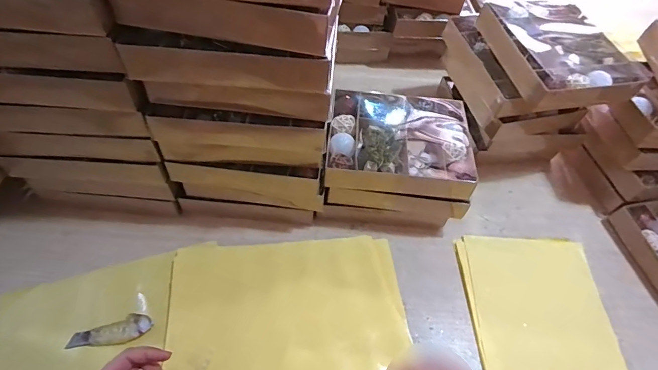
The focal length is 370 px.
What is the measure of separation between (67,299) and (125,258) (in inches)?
3.54

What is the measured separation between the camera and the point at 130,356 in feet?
1.299

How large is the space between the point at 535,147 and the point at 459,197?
10.56 inches

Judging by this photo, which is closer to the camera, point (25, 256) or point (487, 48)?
point (25, 256)

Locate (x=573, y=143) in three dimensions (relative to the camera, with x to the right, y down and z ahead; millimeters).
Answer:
(429, -73, 652)

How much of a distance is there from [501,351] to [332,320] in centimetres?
22.3

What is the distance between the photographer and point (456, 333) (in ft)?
1.644

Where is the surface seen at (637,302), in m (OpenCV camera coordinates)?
(0.449, 0.171, 0.541)

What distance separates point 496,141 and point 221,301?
505 mm

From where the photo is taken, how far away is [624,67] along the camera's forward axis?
544 millimetres

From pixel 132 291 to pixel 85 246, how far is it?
0.384 ft

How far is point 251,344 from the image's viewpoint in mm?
474

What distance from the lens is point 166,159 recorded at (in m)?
0.481

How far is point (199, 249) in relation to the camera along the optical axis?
548 mm

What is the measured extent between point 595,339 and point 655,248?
0.193 metres

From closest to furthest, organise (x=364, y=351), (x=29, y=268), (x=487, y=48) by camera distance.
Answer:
(x=364, y=351), (x=29, y=268), (x=487, y=48)

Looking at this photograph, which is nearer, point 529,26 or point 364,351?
point 364,351

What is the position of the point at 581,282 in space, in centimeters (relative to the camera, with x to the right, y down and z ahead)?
(35.5, 13.7, 52.4)

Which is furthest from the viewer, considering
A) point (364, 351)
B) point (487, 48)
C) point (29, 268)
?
point (487, 48)

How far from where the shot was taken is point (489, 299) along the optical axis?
52.5cm

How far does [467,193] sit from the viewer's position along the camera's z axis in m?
0.499

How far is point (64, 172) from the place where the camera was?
49.9cm
